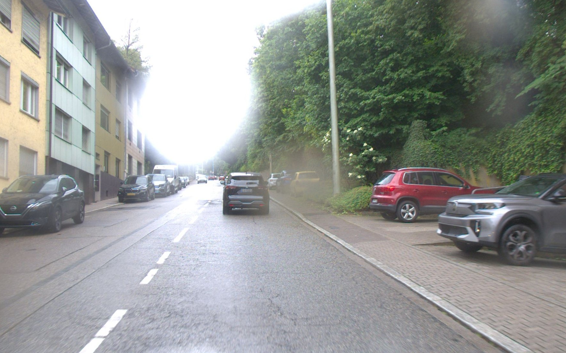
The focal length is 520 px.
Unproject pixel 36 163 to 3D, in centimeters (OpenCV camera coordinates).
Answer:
(-1072, -54, 2255)

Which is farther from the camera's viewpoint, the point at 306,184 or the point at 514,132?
the point at 306,184

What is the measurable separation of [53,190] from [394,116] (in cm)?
1272

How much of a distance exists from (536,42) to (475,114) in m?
4.85

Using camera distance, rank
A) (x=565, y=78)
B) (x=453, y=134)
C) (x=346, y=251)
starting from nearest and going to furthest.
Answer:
1. (x=346, y=251)
2. (x=565, y=78)
3. (x=453, y=134)

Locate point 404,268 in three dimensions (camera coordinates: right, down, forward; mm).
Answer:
(1997, 1446, 8556)

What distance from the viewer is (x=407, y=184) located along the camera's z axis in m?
16.3

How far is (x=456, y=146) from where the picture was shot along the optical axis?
1987 centimetres

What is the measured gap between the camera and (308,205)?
24672 millimetres

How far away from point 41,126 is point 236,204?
10.1 m

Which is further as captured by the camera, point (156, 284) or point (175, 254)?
point (175, 254)

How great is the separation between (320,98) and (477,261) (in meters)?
14.0

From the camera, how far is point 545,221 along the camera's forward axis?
8.63 meters

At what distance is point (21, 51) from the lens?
20.8 meters

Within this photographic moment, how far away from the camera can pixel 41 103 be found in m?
22.9

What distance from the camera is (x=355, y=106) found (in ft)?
69.7

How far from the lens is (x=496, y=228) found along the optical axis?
8.54 m

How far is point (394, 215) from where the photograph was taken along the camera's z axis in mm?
17229

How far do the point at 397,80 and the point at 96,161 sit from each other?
20.0 metres

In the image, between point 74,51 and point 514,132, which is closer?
point 514,132

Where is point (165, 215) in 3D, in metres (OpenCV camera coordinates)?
(-4.71, 1.47, 20.81)

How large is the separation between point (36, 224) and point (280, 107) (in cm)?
3650

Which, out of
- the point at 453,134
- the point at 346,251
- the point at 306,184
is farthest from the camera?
the point at 306,184
